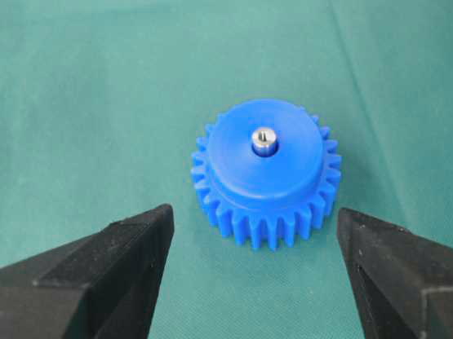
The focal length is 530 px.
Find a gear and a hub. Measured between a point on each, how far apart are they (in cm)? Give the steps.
Gear: at (264, 173), depth ≈ 25.9 cm
Hub: at (263, 138), depth ≈ 26.6 cm
Gap in the image plane ≈ 1.8 cm
Depth gap = 26.6 − 25.9 = 0.7 cm
Straight-line distance = √(gap in the image plane² + depth gap²) = √(1.8² + 0.7²) = 1.9 cm
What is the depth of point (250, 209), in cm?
26.5
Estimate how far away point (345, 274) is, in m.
0.281
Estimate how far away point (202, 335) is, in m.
0.269
